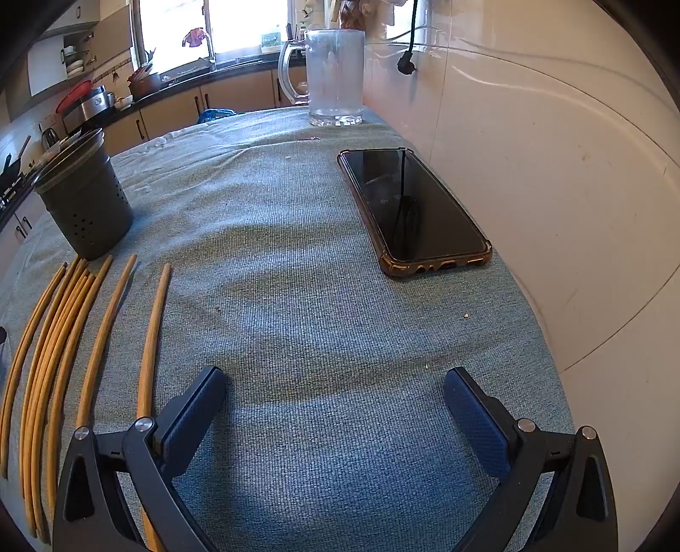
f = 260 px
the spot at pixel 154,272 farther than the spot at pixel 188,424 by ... 80 millimetres
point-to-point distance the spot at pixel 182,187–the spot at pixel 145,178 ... 98 millimetres
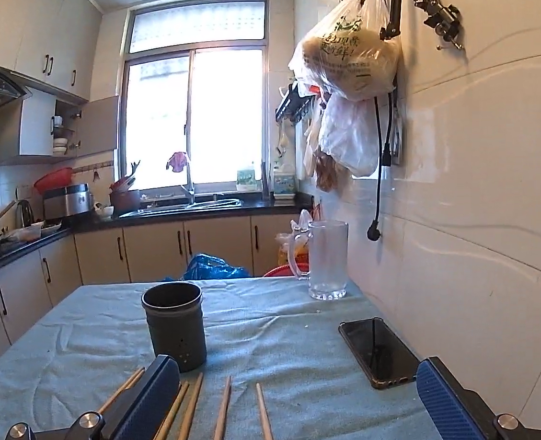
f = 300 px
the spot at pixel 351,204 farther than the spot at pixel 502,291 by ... 678 millimetres
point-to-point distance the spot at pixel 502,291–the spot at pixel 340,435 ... 322 millimetres
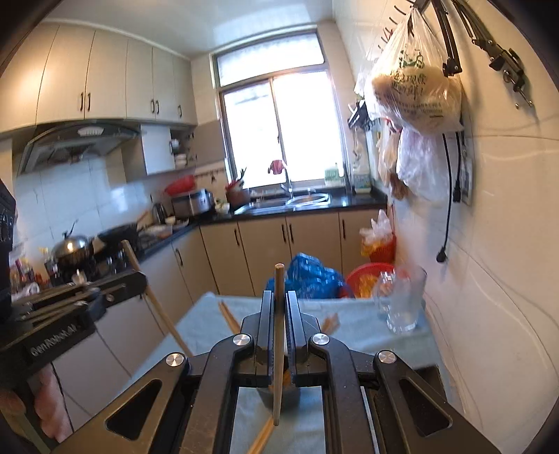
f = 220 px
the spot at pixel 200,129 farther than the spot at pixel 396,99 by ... 1562 millimetres
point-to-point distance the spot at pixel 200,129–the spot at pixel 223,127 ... 244 millimetres
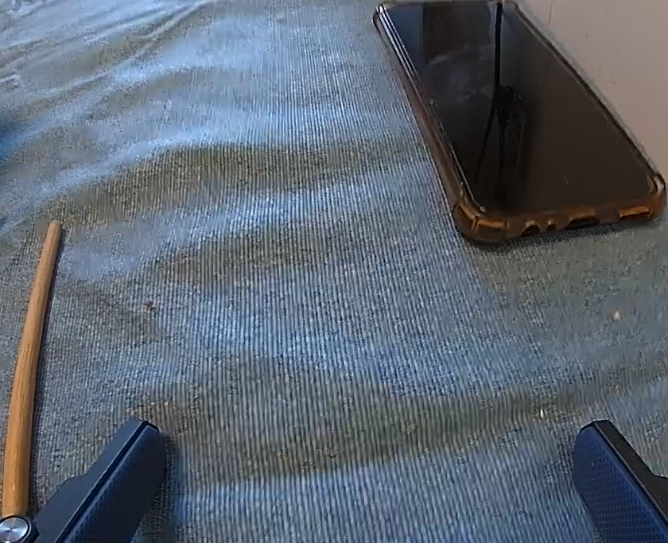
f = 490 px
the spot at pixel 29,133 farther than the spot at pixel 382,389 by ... 84 millimetres
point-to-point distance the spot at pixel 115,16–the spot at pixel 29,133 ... 127 millimetres
